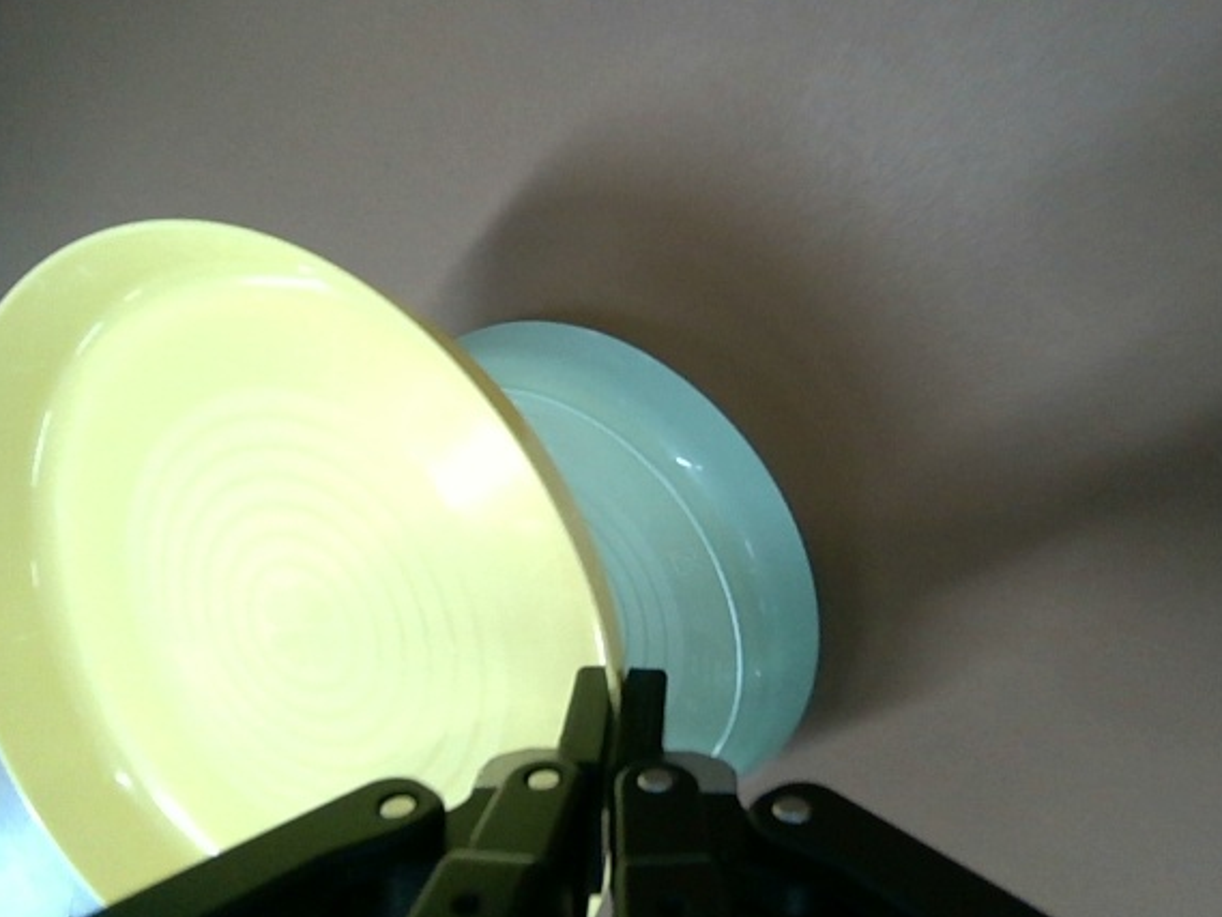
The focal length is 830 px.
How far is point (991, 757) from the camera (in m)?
0.237
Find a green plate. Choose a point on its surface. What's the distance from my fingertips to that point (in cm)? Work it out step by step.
Where the fingertips would meet: at (627, 722), depth ≈ 16.4 cm
Green plate: at (677, 537), depth ≈ 24.9 cm
Forward = object depth − fingertip depth = 24.9 − 16.4 = 8.5 cm
Right of the fingertips ≈ 0.9 cm
Down from the fingertips ≈ -2.4 cm
Distance = √(forward² + right² + down²) = √(8.5² + 0.9² + (-2.4)²) = 8.9 cm
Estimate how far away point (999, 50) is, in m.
0.184
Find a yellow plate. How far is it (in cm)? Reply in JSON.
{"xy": [269, 544], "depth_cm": 18.7}
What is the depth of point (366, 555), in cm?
17.8
